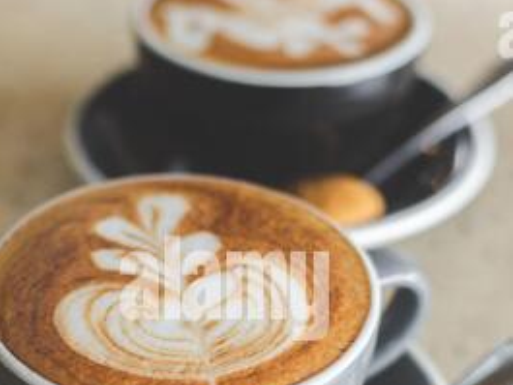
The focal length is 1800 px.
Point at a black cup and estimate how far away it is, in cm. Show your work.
Position in the image: (279, 88)
Opposite edges: (144, 76), (411, 80)
Span in pixels = √((411 − 144)² + (80 − 76)²) = 267 px
True span ≈ 9.5 cm
Depth = focal length × true span ÷ span in pixels = 1800 × 9.5 ÷ 267 = 64.0 cm
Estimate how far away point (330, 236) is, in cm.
52.3
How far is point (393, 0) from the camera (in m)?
0.699
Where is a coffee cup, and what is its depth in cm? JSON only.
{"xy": [159, 384], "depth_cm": 47.3}
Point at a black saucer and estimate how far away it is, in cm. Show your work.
Position in the image: (252, 149)
Opposite edges: (70, 130), (465, 149)
Span in pixels = √((465 − 70)² + (149 − 130)²) = 395 px
True span ≈ 14.4 cm
Depth = focal length × true span ÷ span in pixels = 1800 × 14.4 ÷ 395 = 65.6 cm
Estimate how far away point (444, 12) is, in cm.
84.0
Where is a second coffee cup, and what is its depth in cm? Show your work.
Position in the image: (279, 47)
Opposite edges: (140, 47), (426, 43)
Span in pixels = √((426 − 140)² + (47 − 43)²) = 286 px
True span ≈ 10.5 cm
Depth = focal length × true span ÷ span in pixels = 1800 × 10.5 ÷ 286 = 66.1 cm
